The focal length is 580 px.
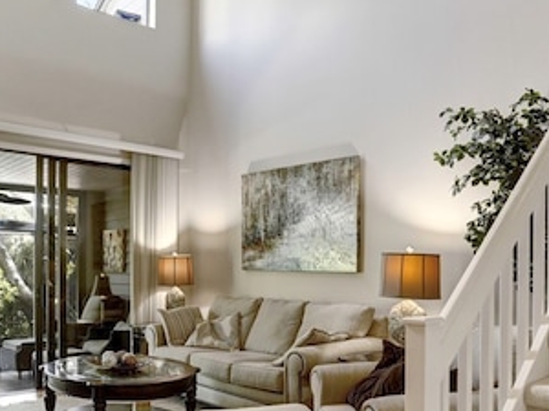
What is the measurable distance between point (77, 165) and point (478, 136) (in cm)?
444

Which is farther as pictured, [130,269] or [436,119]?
[130,269]

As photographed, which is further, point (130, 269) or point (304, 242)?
point (130, 269)

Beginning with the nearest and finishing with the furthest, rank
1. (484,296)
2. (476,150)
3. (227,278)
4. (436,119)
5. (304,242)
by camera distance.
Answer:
1. (484,296)
2. (476,150)
3. (436,119)
4. (304,242)
5. (227,278)

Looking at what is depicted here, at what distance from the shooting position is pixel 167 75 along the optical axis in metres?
6.87

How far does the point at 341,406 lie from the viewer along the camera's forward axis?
10.3 feet

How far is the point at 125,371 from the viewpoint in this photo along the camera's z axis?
3.92 metres

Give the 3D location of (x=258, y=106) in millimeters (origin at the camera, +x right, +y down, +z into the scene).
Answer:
(-148, -999, 6136)

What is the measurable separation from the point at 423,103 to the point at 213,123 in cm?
282

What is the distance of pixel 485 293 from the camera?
192 cm

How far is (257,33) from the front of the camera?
623cm

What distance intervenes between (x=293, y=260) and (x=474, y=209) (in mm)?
1990

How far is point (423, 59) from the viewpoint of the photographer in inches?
182

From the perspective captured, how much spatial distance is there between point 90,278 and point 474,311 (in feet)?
19.5

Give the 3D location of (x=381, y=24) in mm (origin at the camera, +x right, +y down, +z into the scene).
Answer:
(908, -1497, 4993)

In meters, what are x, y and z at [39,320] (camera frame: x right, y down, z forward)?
(-2.47, 1.23, 6.08)

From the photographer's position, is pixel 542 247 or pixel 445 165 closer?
pixel 542 247

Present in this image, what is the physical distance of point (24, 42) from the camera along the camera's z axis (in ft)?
18.9

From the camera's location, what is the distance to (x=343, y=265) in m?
5.01

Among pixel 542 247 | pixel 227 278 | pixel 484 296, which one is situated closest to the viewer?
pixel 484 296

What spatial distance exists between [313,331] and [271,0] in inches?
138

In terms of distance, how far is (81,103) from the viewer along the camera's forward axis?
20.1ft

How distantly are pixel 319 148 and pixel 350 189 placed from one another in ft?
1.94
